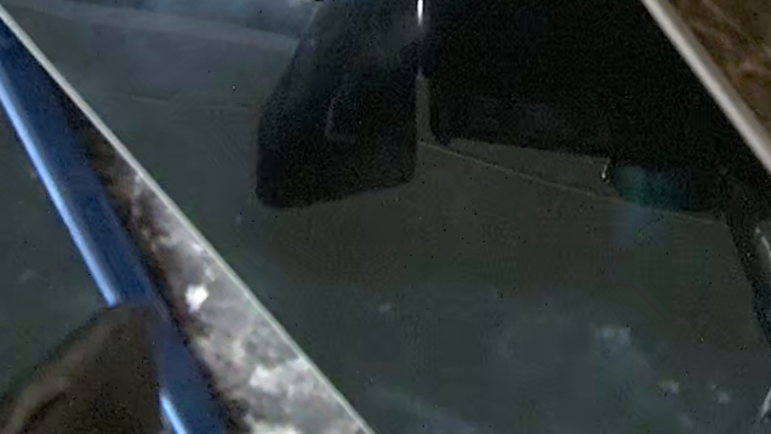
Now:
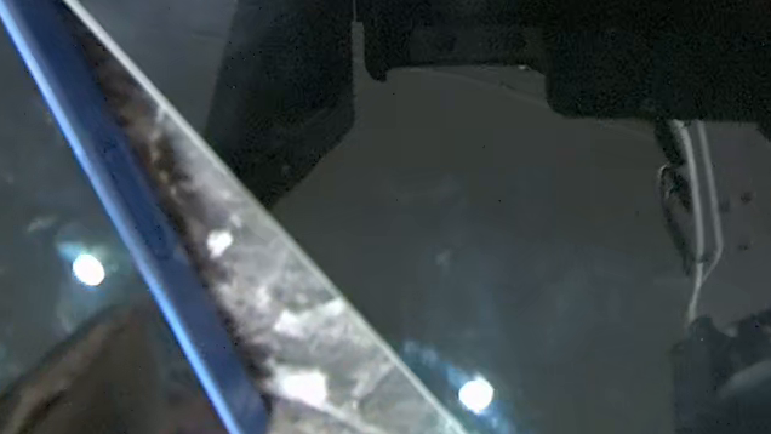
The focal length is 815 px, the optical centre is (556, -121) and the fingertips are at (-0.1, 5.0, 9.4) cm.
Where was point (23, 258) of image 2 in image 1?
[24, 310]
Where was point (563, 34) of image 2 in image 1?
[487, 86]
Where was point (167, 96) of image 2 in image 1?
[136, 154]
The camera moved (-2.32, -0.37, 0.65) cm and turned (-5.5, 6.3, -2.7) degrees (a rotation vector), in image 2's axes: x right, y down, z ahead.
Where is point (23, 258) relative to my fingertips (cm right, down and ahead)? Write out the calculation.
Same point in image 1: (24, 310)
Lens distortion: small
Corrected for the turn = (24, 310) rotated by (5.5, -6.3, 2.7) degrees = (-105, 217)
Parallax in x = -105 − 23 = -128 px
Pixels from centre = -105 − 556 = -661 px
Depth = (focal length × move right − pixels from centre × move ahead) / parallax = (815 × (-2.32) − (-661) × 0.65) / (-128) = (-1890.8 − (-429.65)) / (-128) = -1461.15 / (-128) = 11.4 cm
Right of the camera ≈ -7.5 cm
Down from the camera ≈ 5.0 cm
Offset = (right, down, depth) − fingertips = (-7.5, 5.0, 11.4) − (-0.1, 5.0, 9.4) = (-7.4, 0.0, 2.0) cm
Between the fingers? no
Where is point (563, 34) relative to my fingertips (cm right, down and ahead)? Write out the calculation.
Same point in image 1: (487, 86)
Lens distortion: small
Corrected for the turn = (487, 86) rotated by (5.5, -6.3, 2.7) degrees = (390, 1)
Parallax in x = 390 − 563 = -173 px
Pixels from centre = 390 − 556 = -166 px
Depth = (focal length × move right − pixels from centre × move ahead) / parallax = (815 × (-2.32) − (-166) × 0.65) / (-173) = (-1890.8 − (-107.9)) / (-173) = -1782.9 / (-173) = 10.3 cm
Right of the camera ≈ 0.1 cm
Down from the camera ≈ 1.8 cm
Offset = (right, down, depth) − fingertips = (0.1, 1.8, 10.3) − (-0.1, 5.0, 9.4) = (0.2, -3.2, 0.9) cm
Between the fingers? no
